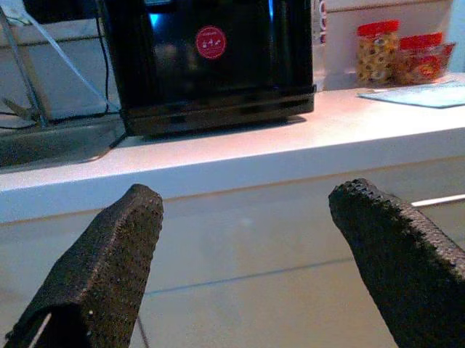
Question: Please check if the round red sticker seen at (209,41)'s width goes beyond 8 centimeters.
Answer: Nope

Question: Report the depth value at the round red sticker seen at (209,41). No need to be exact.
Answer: Around 43 centimeters

